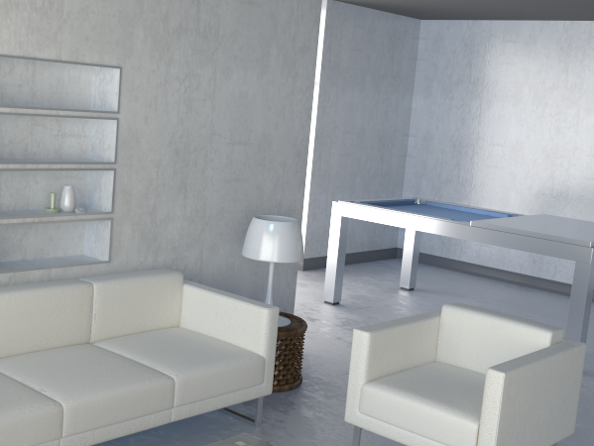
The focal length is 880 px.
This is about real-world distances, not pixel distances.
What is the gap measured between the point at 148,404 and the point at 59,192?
1.32 meters

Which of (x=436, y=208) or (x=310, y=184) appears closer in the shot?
(x=436, y=208)

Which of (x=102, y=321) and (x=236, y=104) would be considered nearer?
(x=102, y=321)

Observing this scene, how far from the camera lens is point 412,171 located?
927cm

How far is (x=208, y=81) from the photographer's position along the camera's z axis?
15.7 feet

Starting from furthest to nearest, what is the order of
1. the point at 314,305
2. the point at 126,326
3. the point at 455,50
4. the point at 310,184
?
the point at 455,50 > the point at 310,184 > the point at 314,305 > the point at 126,326

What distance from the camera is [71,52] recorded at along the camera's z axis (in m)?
4.09

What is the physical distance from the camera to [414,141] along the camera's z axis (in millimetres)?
9233

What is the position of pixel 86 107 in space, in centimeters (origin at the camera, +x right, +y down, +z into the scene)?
(-107, -59, 445)

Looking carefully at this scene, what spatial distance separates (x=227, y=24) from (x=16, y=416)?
99.0 inches

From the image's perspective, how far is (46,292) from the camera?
3.90m

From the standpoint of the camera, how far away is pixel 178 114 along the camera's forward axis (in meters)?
4.65

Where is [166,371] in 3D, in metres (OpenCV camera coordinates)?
(-0.57, 0.65, 3.83)

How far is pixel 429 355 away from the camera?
433cm

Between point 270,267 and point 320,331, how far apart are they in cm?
140

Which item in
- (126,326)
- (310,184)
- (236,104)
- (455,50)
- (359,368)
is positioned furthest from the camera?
(455,50)

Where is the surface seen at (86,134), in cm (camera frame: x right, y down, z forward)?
(-108, -46, 448)

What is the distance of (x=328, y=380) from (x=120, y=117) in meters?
1.93

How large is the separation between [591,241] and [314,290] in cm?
253

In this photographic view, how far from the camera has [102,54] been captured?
4219 mm

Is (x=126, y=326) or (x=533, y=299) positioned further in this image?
(x=533, y=299)

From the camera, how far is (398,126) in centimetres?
908

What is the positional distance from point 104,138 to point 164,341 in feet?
3.52
